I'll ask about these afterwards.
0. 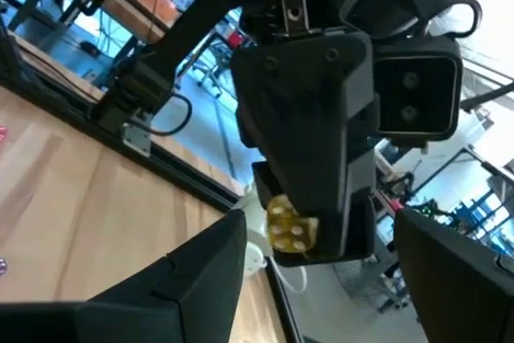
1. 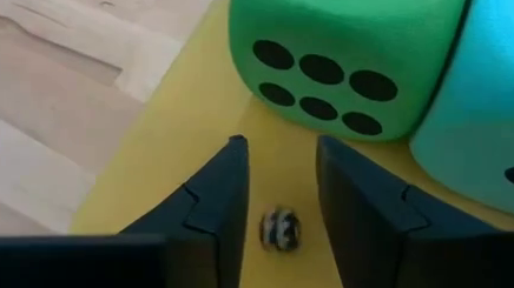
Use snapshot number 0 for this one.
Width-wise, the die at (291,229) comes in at 15 millimetres.
